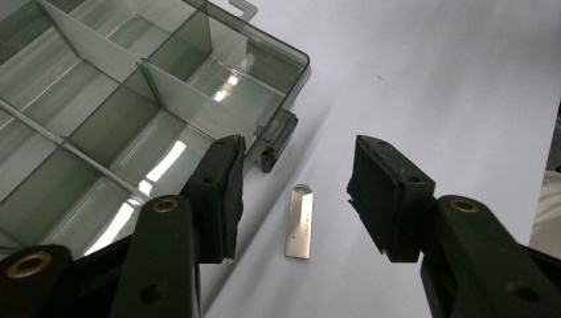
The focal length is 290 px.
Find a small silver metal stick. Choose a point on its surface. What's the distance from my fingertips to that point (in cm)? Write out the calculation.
Where the fingertips would meet: pixel (306, 175), depth ≈ 11.2 cm
Small silver metal stick: pixel (301, 220), depth ≈ 15.2 cm
Forward = object depth - fingertip depth = 15.2 - 11.2 = 4.0 cm
Right of the fingertips ≈ 0.1 cm
Down from the fingertips ≈ 2.6 cm
Total distance = √(forward² + right² + down²) = √(4.0² + 0.1² + 2.6²) = 4.8 cm
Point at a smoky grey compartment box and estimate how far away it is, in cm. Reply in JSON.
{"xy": [134, 100], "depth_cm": 14.0}
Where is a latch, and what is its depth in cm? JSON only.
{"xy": [278, 141], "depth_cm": 13.6}
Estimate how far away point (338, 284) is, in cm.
14.4
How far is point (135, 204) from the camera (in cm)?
14.8
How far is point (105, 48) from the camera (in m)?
0.14
